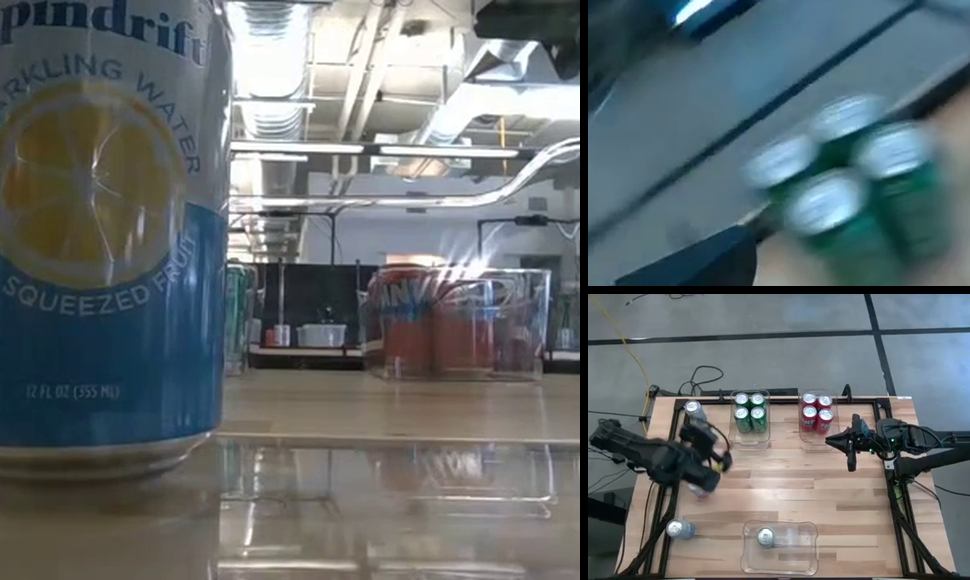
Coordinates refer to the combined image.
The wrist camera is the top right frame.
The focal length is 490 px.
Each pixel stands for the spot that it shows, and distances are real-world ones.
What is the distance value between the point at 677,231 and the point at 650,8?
1.471 metres

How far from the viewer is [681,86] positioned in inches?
102.47

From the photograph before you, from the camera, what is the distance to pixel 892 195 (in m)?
0.363

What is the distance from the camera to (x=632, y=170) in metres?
2.294

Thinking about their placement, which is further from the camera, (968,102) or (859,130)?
(968,102)

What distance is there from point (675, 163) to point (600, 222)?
371mm

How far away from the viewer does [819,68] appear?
2.222 m

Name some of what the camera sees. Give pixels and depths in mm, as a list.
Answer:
- green cans (858, 205): 357 mm

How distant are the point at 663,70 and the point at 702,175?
2.958ft

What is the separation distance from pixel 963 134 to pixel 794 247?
0.729 ft

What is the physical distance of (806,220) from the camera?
0.361 metres

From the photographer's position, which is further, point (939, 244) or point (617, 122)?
point (617, 122)

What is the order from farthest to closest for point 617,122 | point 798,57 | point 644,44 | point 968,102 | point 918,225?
point 644,44, point 617,122, point 798,57, point 968,102, point 918,225

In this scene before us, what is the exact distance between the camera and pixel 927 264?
16.83 inches

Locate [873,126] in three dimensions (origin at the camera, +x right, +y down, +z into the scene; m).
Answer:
(0.081, -0.014, 0.408)

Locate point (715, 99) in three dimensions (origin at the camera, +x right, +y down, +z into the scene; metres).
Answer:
(-0.277, -0.200, 2.392)

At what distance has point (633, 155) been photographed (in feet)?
7.767

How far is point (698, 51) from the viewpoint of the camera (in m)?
2.770
